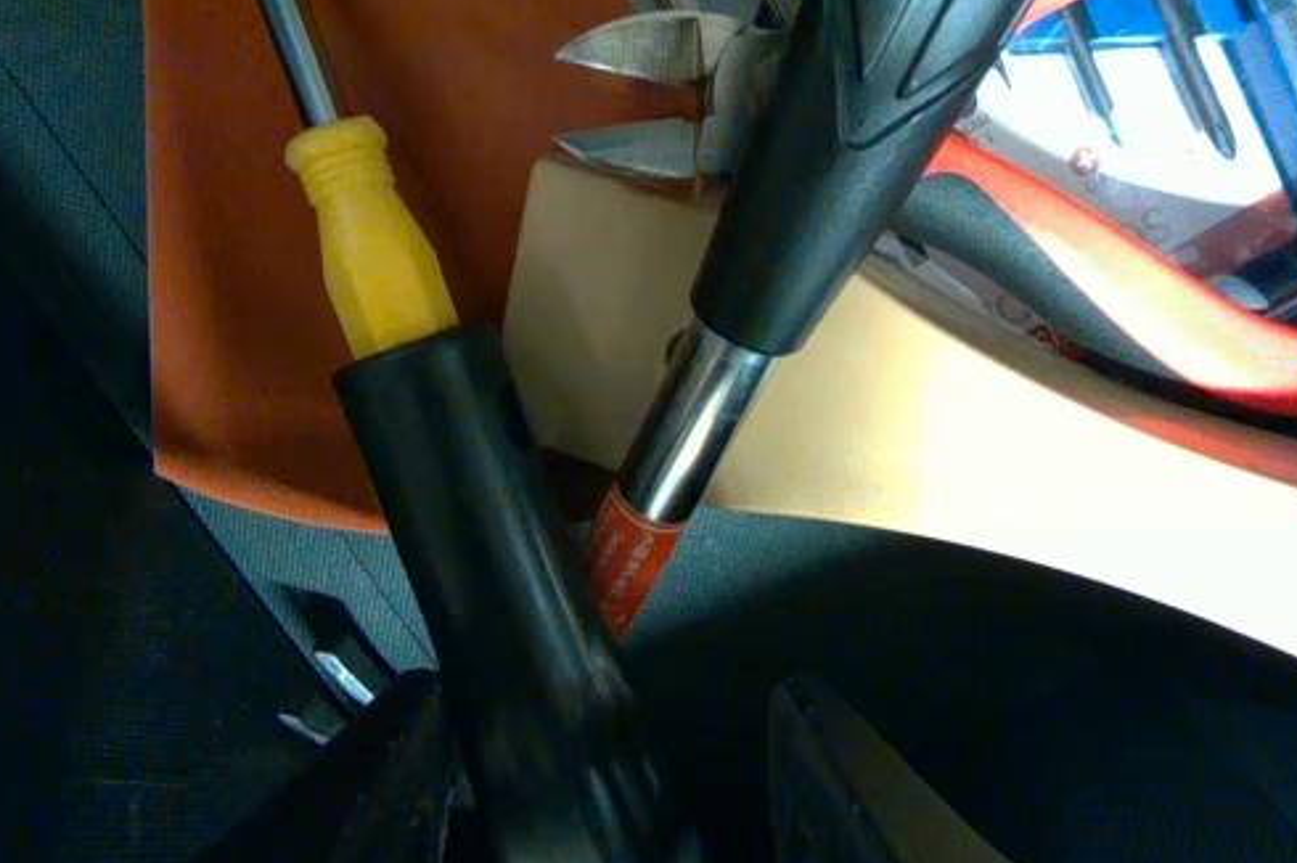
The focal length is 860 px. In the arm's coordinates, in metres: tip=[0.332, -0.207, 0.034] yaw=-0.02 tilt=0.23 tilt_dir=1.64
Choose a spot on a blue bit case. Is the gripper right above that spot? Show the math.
Blue bit case: pixel (1285, 133)
Spot straight below the gripper: (609, 718)
Gap right in the image ≈ 0.086 m
Gap up in the image ≈ 0.066 m
Image right, in the arm's axes = (cos(yaw), sin(yaw)) = (cos(-0.02), sin(-0.02)) = (1.000, -0.020)
Image up, in the arm's axes = (-sin(yaw), cos(yaw)) = (0.020, 1.000)
Move = gap right × image right + gap up × image up = 0.086 × (1.000, -0.020) + 0.066 × (0.020, 1.000) = (0.087, 0.064) m
Goal = tip + move = (0.332, -0.207) + (0.087, 0.064) = (0.419, -0.143) m
Distance to move = √(0.087² + 0.064²) = 0.108 m
Lined up (within 0.02 m)? 0.108 ≥ 0.02, so no
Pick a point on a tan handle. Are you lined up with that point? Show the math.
Tan handle: pixel (1036, 477)
Spot straight below the gripper: (609, 718)
Gap right in the image ≈ 0.044 m
Gap up in the image ≈ 0.028 m
Image right, in the arm's axes = (cos(yaw), sin(yaw)) = (cos(-0.02), sin(-0.02)) = (1.000, -0.020)
Image up, in the arm's axes = (-sin(yaw), cos(yaw)) = (0.020, 1.000)
Move = gap right × image right + gap up × image up = 0.044 × (1.000, -0.020) + 0.028 × (0.020, 1.000) = (0.045, 0.027) m
Goal = tip + move = (0.332, -0.207) + (0.045, 0.027) = (0.377, -0.180) m
Distance to move = √(0.045² + 0.027²) = 0.052 m
Lined up (within 0.02 m)? 0.052 ≥ 0.02, so no
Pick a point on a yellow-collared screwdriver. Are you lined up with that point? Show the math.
Yellow-collared screwdriver: pixel (459, 491)
Spot straight below the gripper: (609, 718)
Gap right in the image ≈ -0.015 m
Gap up in the image ≈ 0.028 m
Image right, in the arm's axes = (cos(yaw), sin(yaw)) = (cos(-0.02), sin(-0.02)) = (1.000, -0.020)
Image up, in the arm's axes = (-sin(yaw), cos(yaw)) = (0.020, 1.000)
Move = gap right × image right + gap up × image up = -0.015 × (1.000, -0.020) + 0.028 × (0.020, 1.000) = (-0.014, 0.028) m
Goal = tip + move = (0.332, -0.207) + (-0.014, 0.028) = (0.318, -0.179) m
Distance to move = √((-0.014)² + 0.028²) = 0.031 m
Lined up (within 0.02 m)? 0.031 ≥ 0.02, so no
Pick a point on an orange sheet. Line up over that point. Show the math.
Orange sheet: pixel (231, 228)
Spot straight below the gripper: (609, 718)
Gap right in the image ≈ -0.049 m
Gap up in the image ≈ 0.052 m
Image right, in the arm's axes = (cos(yaw), sin(yaw)) = (cos(-0.02), sin(-0.02)) = (1.000, -0.020)
Image up, in the arm's axes = (-sin(yaw), cos(yaw)) = (0.020, 1.000)
Move = gap right × image right + gap up × image up = -0.049 × (1.000, -0.020) + 0.052 × (0.020, 1.000) = (-0.048, 0.053) m
Goal = tip + move = (0.332, -0.207) + (-0.048, 0.053) = (0.284, -0.154) m
Distance to move = √((-0.048)² + 0.053²) = 0.072 m
Lined up before moving (within 0.02 m)? 0.072 ≥ 0.02, so no
